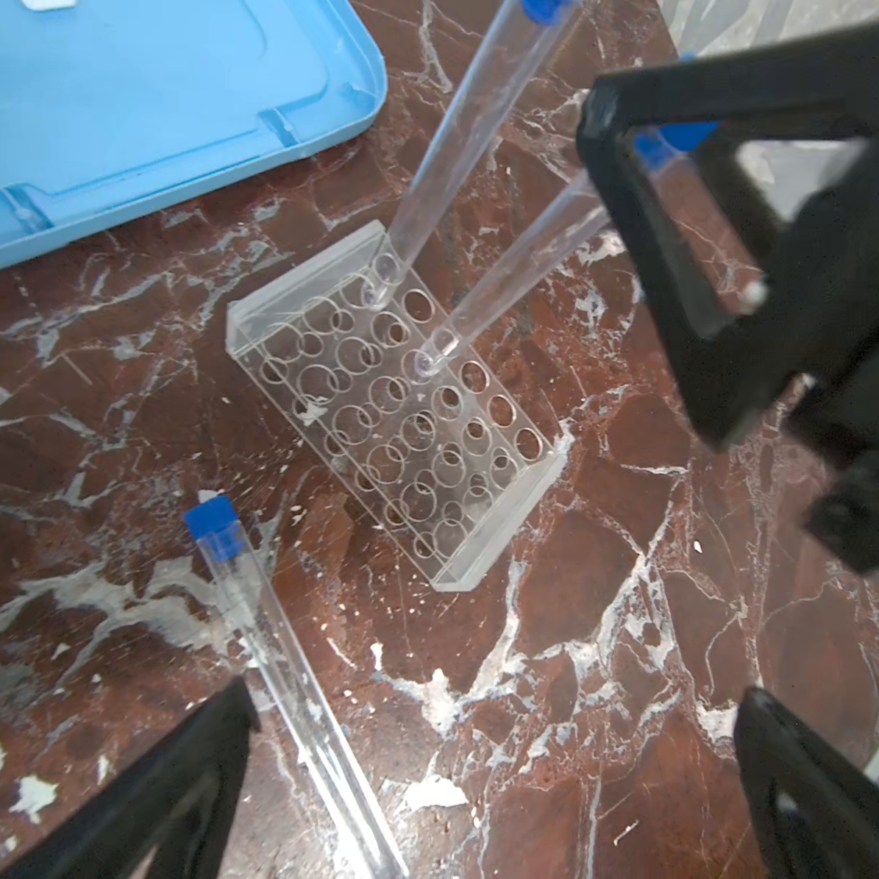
[request] I need the approach-axis distance from the fingertips to the blue lid at (210, 518). (in mm) Format: JSON
[reply] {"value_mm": 86}
[request] Exercise: find the lateral displacement from the fingertips to the blue lid at (210, 518). (in mm) Format: JSON Count left as positive.
[reply] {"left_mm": 98}
